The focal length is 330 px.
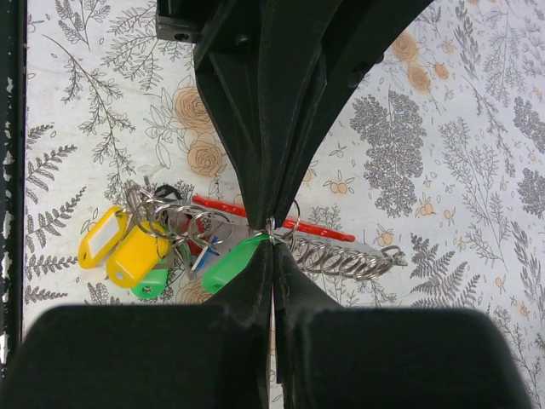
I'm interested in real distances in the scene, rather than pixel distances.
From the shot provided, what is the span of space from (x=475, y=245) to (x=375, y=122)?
0.158 metres

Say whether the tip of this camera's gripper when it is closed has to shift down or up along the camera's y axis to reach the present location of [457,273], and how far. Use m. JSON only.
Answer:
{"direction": "down", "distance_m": 0.043}

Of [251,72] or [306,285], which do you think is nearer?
[306,285]

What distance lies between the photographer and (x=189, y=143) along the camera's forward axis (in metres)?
0.247

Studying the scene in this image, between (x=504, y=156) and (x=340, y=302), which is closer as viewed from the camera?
(x=340, y=302)

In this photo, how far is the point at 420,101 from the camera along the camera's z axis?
0.342 meters

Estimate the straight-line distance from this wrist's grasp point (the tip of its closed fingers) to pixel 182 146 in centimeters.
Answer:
13.4

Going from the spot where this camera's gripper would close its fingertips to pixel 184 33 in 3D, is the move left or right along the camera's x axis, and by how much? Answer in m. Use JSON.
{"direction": "left", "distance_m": 0.038}

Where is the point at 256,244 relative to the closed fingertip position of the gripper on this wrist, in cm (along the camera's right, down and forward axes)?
(-0.8, -0.2, 0.5)

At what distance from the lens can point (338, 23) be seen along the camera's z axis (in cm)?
10.4

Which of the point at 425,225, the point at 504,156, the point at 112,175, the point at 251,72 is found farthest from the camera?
the point at 504,156

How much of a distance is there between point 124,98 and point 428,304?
300 millimetres

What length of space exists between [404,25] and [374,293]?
22.0 centimetres

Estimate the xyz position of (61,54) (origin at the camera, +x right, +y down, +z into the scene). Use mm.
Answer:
(-148, -106, 228)

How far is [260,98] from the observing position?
0.112 meters

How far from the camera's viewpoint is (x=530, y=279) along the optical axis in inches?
13.65

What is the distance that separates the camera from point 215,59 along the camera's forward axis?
133mm

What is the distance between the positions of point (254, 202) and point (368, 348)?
0.120 meters

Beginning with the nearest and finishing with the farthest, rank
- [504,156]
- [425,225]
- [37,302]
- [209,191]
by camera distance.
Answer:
1. [37,302]
2. [209,191]
3. [425,225]
4. [504,156]

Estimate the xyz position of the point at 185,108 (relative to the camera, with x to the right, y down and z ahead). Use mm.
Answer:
(-68, -75, 251)

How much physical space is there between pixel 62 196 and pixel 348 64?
0.193m

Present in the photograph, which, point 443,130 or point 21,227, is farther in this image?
point 443,130

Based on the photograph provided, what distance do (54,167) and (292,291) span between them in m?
0.199

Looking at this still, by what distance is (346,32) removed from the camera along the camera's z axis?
0.337 feet

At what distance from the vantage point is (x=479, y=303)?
0.315 meters

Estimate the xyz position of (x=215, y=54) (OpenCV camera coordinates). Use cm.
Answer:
(-2.4, -6.2, 13.3)

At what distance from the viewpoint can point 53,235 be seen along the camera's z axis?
8.06 inches
